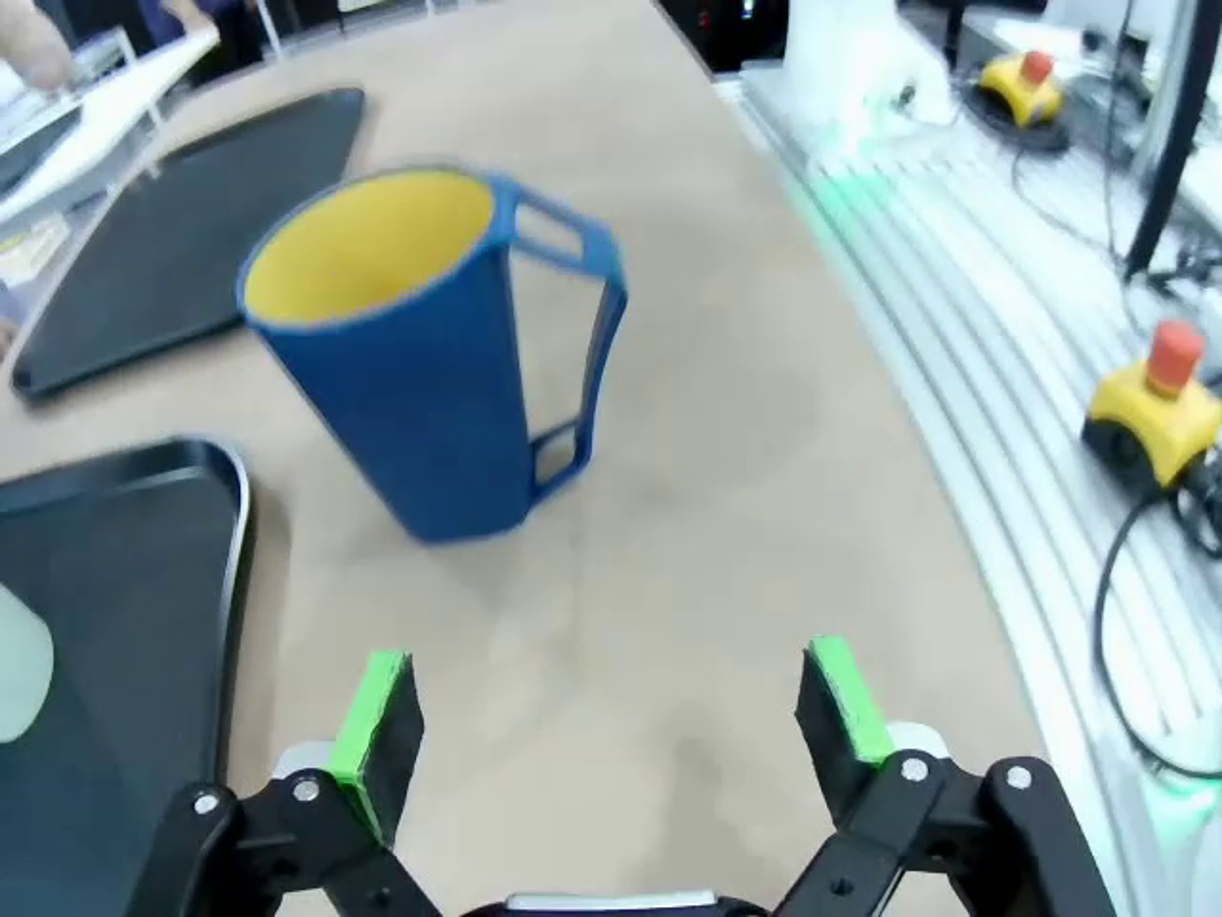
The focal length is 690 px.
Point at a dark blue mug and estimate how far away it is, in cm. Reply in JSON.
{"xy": [363, 335], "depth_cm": 16.0}
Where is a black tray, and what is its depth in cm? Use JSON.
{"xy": [125, 545], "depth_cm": 26.8}
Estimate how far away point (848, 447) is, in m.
0.26
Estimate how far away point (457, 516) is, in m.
0.24
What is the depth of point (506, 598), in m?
0.24
